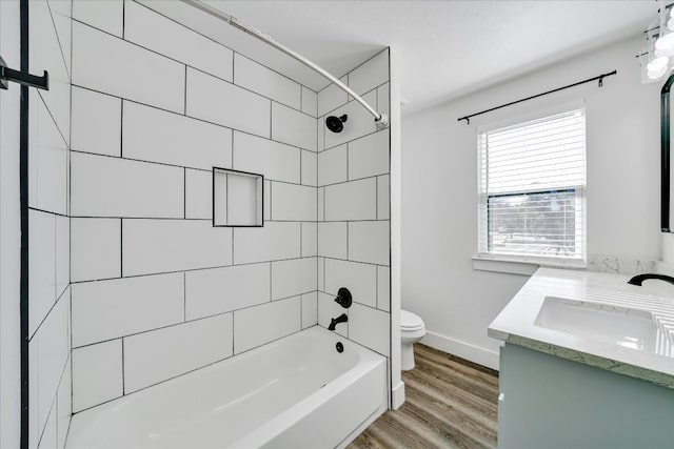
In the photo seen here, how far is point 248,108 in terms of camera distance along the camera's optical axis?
1.56 meters

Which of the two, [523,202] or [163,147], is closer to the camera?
[163,147]

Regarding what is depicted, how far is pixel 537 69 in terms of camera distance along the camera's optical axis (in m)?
1.78

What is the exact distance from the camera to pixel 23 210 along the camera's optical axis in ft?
1.42

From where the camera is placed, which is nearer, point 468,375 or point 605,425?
point 605,425

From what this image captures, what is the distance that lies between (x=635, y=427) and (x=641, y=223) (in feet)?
4.61

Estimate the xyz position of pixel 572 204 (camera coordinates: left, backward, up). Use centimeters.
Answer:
(-163, -171, 14)

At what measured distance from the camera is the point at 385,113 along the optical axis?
1.53 metres

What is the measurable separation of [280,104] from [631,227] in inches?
93.2

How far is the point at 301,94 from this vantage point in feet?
6.10

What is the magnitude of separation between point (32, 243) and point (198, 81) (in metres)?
1.21

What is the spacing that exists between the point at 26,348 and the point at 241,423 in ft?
4.14

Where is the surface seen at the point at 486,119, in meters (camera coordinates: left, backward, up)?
(-1.24, -2.06, 0.88)

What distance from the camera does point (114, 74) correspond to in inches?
44.1

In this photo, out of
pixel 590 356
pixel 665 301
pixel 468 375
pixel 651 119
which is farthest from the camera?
pixel 468 375

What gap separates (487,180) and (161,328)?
2.48 meters

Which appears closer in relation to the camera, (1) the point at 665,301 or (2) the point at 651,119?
(1) the point at 665,301

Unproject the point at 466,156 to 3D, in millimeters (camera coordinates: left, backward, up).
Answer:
(-1132, -2162, 601)

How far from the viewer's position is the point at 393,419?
1.49 m

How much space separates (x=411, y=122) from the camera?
8.32 feet

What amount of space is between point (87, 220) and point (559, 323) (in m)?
2.14

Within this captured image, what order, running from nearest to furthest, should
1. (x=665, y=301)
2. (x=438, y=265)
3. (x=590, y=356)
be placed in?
(x=590, y=356) < (x=665, y=301) < (x=438, y=265)

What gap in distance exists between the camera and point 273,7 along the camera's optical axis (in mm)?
1244
